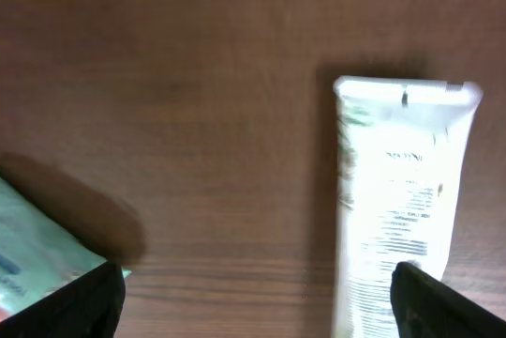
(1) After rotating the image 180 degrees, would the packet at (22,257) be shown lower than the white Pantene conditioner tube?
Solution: no
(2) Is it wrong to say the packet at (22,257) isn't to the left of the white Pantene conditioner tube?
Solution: yes
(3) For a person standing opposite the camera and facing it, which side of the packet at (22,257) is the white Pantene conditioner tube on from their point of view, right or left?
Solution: left
